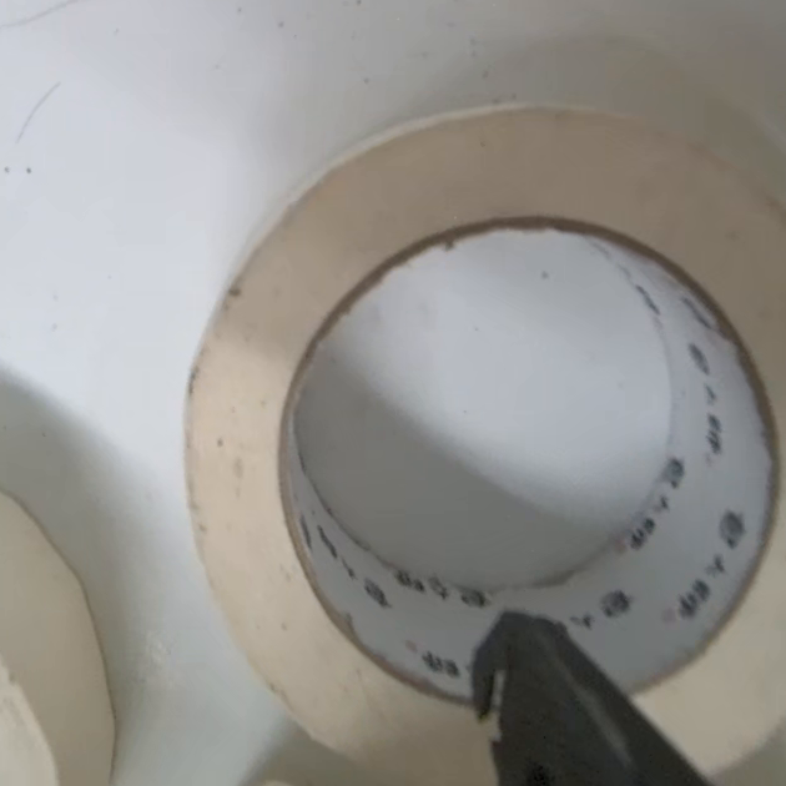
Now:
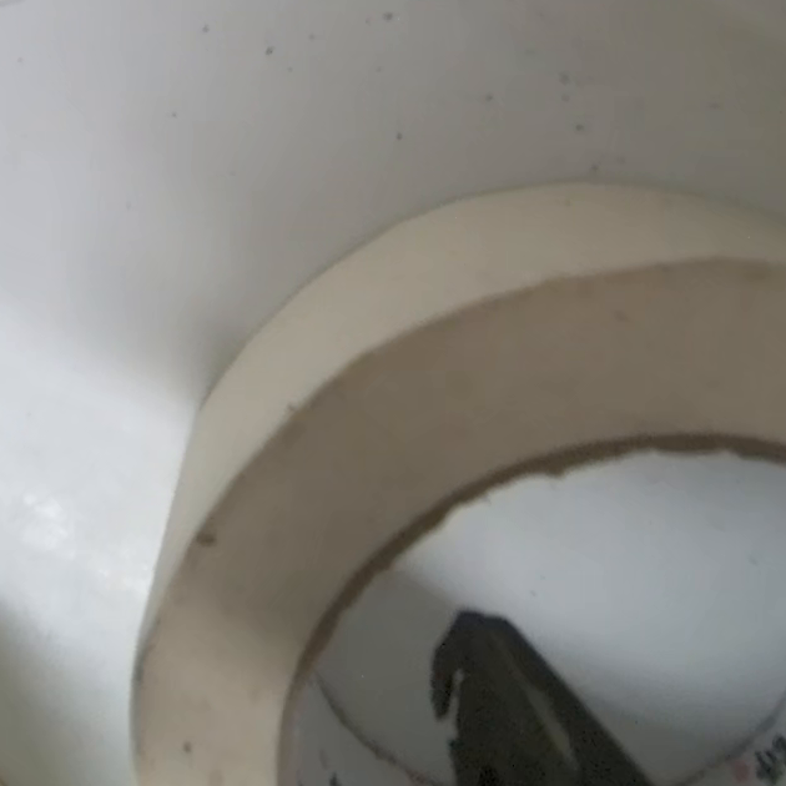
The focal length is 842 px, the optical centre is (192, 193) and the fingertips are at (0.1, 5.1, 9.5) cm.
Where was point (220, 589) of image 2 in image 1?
[243, 327]
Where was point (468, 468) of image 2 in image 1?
[398, 241]
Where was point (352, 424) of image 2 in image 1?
[325, 213]
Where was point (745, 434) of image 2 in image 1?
[564, 217]
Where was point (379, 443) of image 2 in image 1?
[342, 228]
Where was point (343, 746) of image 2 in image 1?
[331, 520]
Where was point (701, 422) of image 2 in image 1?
[537, 209]
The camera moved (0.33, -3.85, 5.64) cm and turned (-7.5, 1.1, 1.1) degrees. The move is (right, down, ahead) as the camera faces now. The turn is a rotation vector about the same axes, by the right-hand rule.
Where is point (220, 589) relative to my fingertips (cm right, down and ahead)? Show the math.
In image 1: (243, 327)
Lens distortion: small
Without the rotation = (243, 327) rotated by (7.5, -1.1, -1.1) degrees = (228, 215)
Shift in y = 215 − 589 = -374 px
Pixels from centre = 215 − 193 = 22 px
Depth = (focal length × move down − pixels from centre × move ahead) ÷ shift = (842 × (-3.85) − 22 × 5.64) ÷ (-374) = (-3241.7 − 124.08) ÷ (-374) = -3365.78 ÷ (-374) = 9.0 cm
Right of the camera ≈ 0.3 cm
Down from the camera ≈ 3.9 cm
Offset = (right, down, depth) − fingertips = (0.3, 3.9, 9.0) − (0.1, 5.1, 9.5) = (0.2, -1.2, -0.5) cm
Between the fingers? maybe
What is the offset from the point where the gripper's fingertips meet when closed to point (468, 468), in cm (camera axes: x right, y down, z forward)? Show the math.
In image 1: (398, 241)
Lens distortion: small
Without the rotation = (398, 241) rotated by (7.5, -1.1, -1.1) degrees = (381, 127)
Shift in y = 127 − 468 = -341 px
Pixels from centre = 127 − 193 = -66 px
Depth = (focal length × move down − pixels from centre × move ahead) ÷ shift = (842 × (-3.85) − (-66) × 5.64) ÷ (-341) = (-3241.7 − (-372.24)) ÷ (-341) = -2869.46 ÷ (-341) = 8.4 cm
Right of the camera ≈ 2.8 cm
Down from the camera ≈ 2.6 cm
Offset = (right, down, depth) − fingertips = (2.8, 2.6, 8.4) − (0.1, 5.1, 9.5) = (2.7, -2.5, -1.1) cm
Between the fingers? no
